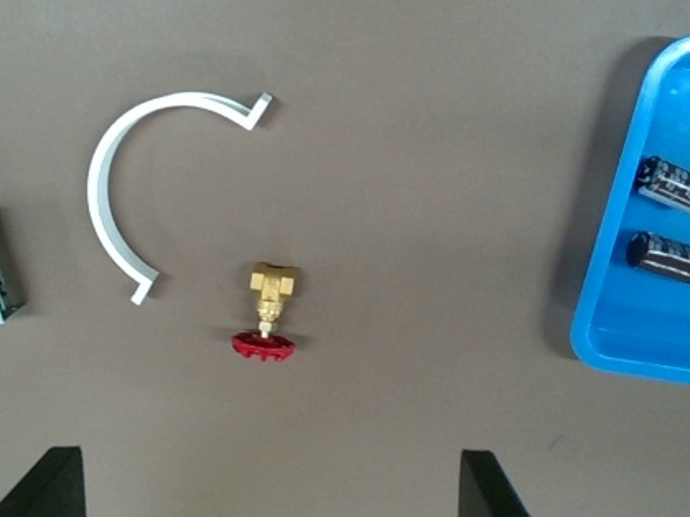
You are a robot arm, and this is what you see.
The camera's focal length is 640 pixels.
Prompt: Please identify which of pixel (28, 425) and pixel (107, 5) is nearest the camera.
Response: pixel (107, 5)

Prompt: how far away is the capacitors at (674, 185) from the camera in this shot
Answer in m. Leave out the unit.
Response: 0.478

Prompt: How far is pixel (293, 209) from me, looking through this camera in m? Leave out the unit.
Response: 0.515

